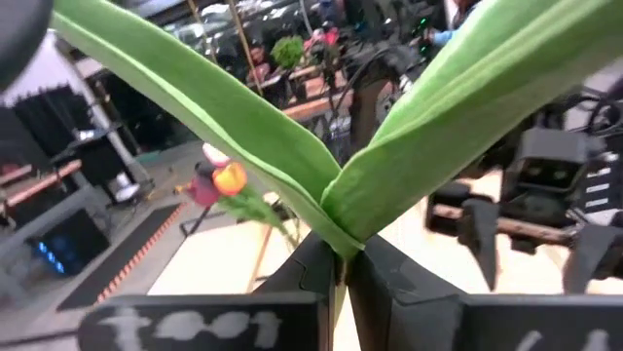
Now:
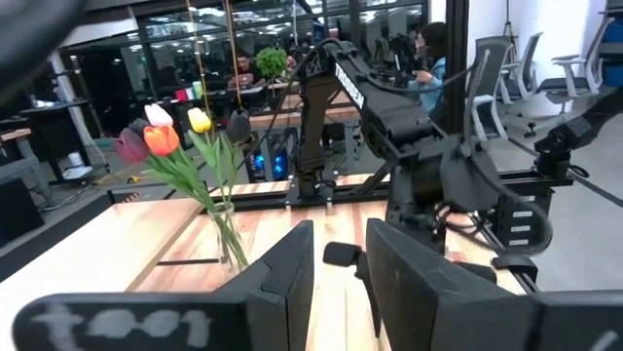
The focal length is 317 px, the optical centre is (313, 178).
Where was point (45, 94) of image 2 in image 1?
[84, 125]
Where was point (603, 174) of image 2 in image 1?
out of view
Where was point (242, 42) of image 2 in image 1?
[250, 31]
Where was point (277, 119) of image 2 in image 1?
[307, 109]
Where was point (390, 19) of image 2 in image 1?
out of view
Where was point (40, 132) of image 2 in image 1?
[87, 160]
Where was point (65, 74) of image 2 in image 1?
[97, 103]
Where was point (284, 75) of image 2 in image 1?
[303, 61]
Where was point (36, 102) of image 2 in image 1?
[79, 136]
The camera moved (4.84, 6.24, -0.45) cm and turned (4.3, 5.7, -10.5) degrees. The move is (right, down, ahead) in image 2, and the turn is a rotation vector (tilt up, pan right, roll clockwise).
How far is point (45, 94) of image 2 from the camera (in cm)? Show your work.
Same point in image 1: (84, 125)
Lens distortion: small
Corrected for the turn = (84, 125) rotated by (-4.3, -5.7, 10.5) degrees = (49, 100)
Shift in y = 100 − 94 = 6 px, too small to triangulate
Depth ≈ 349.5 cm
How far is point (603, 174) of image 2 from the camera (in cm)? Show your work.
Same point in image 1: out of view, so can't triangulate
Depth ≈ 262.7 cm
